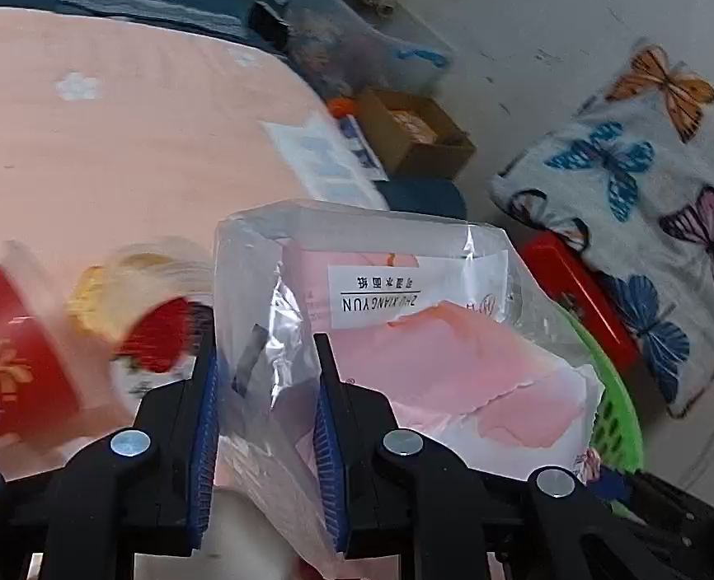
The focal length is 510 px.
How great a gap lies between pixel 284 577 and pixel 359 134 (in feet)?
3.573

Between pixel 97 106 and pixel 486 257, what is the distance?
353 millimetres

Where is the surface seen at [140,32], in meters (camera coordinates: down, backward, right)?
(-0.279, -0.463, -0.229)

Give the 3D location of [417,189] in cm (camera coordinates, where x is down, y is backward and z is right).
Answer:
(-23.0, -116.4, 14.4)

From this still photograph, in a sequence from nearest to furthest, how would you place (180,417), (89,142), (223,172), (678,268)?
(180,417) < (89,142) < (223,172) < (678,268)

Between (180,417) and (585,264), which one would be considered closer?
(180,417)

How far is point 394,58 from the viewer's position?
1.111m

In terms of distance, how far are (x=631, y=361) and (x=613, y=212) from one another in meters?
0.252

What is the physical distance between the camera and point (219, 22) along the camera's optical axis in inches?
48.89

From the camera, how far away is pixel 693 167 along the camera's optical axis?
712 mm

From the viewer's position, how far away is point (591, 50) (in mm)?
971

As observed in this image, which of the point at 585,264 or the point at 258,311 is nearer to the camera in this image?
the point at 258,311

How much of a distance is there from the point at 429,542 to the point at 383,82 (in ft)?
4.103

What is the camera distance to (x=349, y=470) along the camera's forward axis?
0.080 m

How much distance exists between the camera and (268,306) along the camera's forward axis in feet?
0.347

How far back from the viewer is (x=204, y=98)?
452mm

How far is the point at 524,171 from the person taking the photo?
92.8cm
